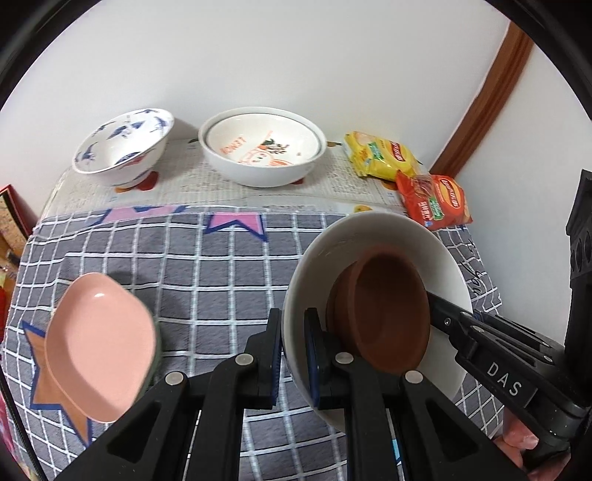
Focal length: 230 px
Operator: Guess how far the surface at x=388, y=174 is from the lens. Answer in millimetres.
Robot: 389
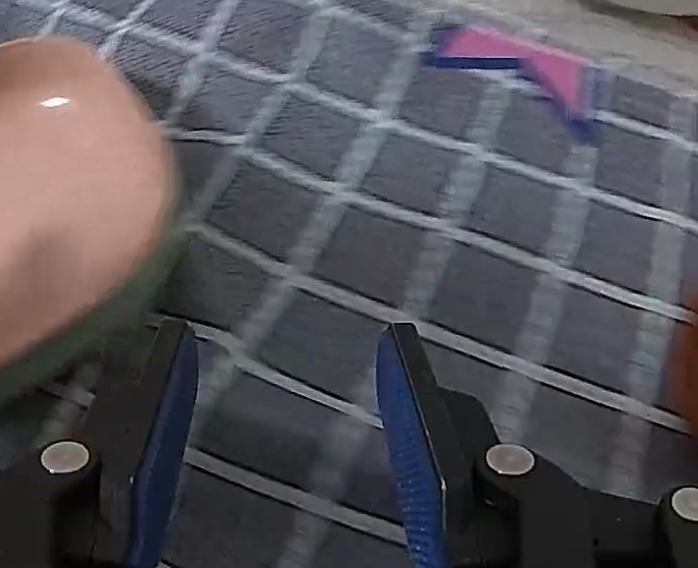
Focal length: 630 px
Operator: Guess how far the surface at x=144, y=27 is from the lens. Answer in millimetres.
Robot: 255
